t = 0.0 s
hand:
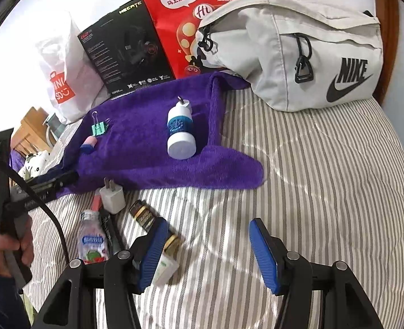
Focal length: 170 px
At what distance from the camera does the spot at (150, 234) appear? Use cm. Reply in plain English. That's 9.1 cm.
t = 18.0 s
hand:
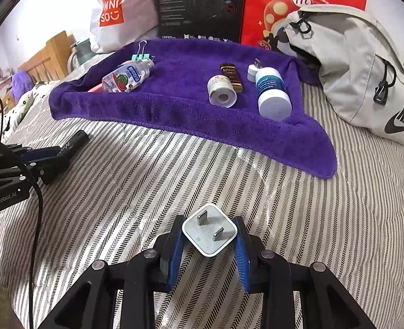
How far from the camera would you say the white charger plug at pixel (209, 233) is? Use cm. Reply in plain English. Roughly 9.3 cm from the viewpoint.
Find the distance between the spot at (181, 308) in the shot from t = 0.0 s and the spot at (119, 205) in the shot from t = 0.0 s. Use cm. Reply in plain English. Best guess: 14.6 cm.
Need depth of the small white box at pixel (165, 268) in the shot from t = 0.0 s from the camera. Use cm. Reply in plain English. 13.8 cm or so.
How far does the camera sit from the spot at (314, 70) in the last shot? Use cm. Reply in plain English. 22.3 cm.
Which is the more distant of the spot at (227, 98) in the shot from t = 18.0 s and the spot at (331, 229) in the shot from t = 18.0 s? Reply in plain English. The spot at (227, 98) in the shot from t = 18.0 s is further away.
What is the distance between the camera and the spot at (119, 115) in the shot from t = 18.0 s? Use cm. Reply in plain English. It's roughly 18.0 cm from the lens.
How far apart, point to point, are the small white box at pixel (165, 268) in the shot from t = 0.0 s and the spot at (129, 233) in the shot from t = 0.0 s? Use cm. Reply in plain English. They're about 7.9 cm apart.
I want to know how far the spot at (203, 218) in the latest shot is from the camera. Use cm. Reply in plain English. Looks like 9.6 cm.
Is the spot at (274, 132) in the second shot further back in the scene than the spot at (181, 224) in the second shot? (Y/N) Y
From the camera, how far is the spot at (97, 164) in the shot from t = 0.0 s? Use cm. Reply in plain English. Around 28.0 cm.
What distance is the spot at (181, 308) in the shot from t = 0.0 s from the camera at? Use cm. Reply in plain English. The camera is 12.7 cm from the spot at (181, 308) in the shot from t = 0.0 s.
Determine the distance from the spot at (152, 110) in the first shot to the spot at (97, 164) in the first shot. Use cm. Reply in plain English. ~14.5 cm
